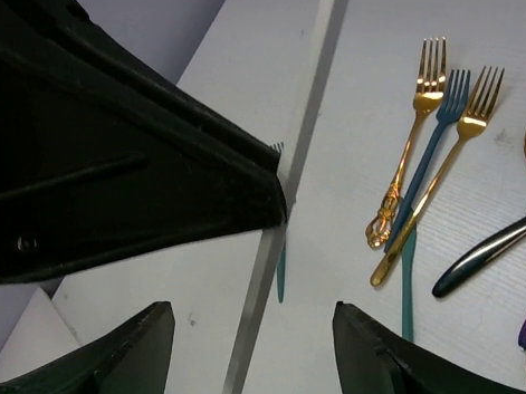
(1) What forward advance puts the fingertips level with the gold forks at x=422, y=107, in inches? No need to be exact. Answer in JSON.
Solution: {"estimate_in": 12}
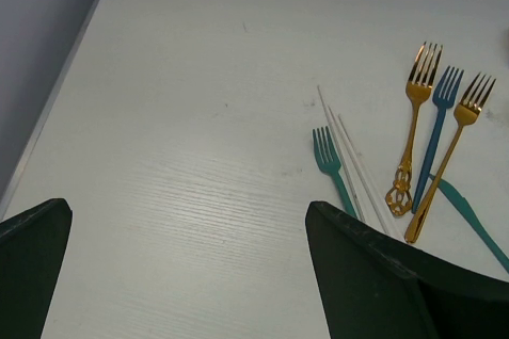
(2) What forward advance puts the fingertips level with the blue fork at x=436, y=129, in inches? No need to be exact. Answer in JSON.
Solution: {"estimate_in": 9}
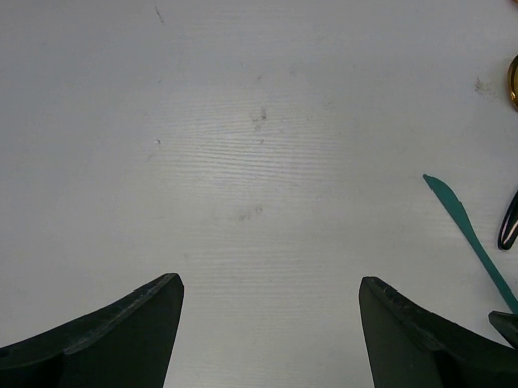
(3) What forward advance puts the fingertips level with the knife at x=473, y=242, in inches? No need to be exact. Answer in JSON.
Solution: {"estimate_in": 5}
